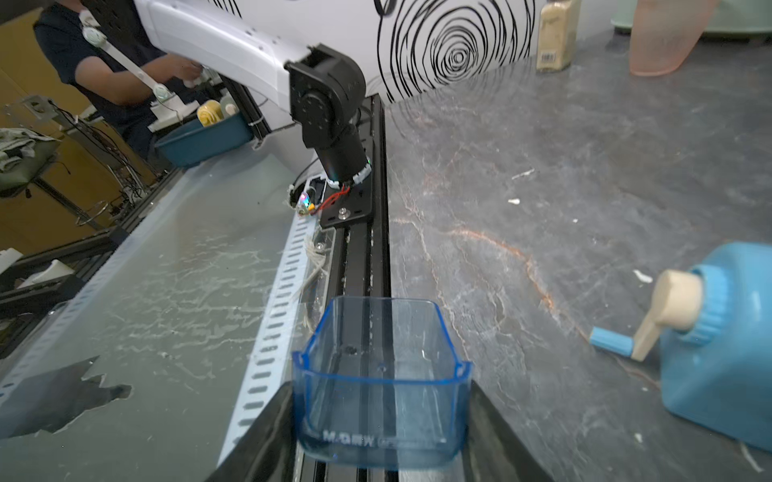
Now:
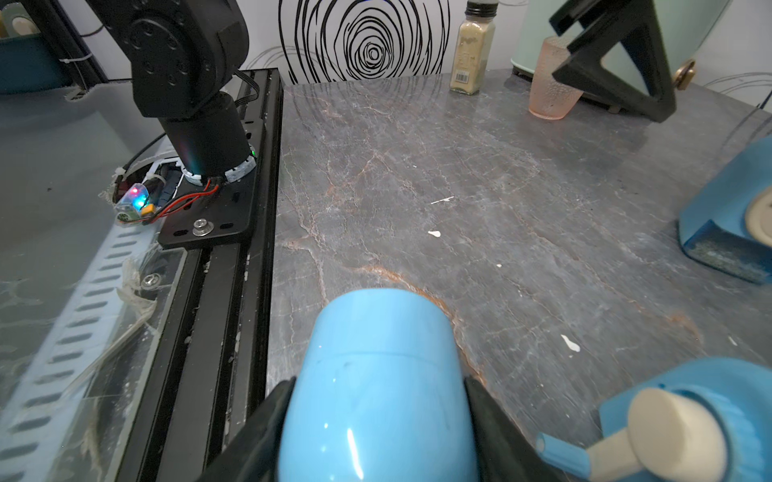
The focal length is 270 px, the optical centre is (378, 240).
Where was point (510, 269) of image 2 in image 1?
[586, 223]
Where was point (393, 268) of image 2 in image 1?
[477, 230]
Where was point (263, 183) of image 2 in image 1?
[377, 182]
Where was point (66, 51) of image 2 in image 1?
[251, 118]
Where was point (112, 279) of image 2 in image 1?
[299, 247]
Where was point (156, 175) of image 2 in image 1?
[310, 186]
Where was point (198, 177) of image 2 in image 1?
[337, 183]
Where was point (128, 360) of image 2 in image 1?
[315, 287]
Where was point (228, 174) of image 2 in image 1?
[355, 178]
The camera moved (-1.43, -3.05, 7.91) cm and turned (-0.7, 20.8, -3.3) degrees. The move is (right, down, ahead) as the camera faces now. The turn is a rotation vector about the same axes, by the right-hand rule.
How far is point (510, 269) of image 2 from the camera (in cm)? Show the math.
In image 1: (586, 223)
Lens distortion: small
Without the rotation = (586, 223) rotated by (0.7, -20.8, 3.3) degrees = (460, 230)
Parallax in x = 460 - 510 = -50 px
Pixels from centre = 460 - 378 = 82 px
Depth = (focal length * move right - pixels from centre * move ahead) / parallax = (270 * (-1.43) - 82 * 7.91) / (-50) = (-386.1 - 648.62) / (-50) = -1034.72 / (-50) = 20.7 cm
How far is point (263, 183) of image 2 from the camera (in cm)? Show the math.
In image 1: (377, 182)
Lens distortion: small
Without the rotation = (377, 182) rotated by (0.7, -20.8, 3.3) degrees = (278, 171)
Parallax in x = 278 - 263 = 15 px
Pixels from centre = 278 - 378 = -100 px
Depth = (focal length * move right - pixels from centre * move ahead) / parallax = (270 * (-1.43) - (-100) * 7.91) / 15 = (-386.1 - (-791)) / 15 = 404.9 / 15 = 27.0 cm
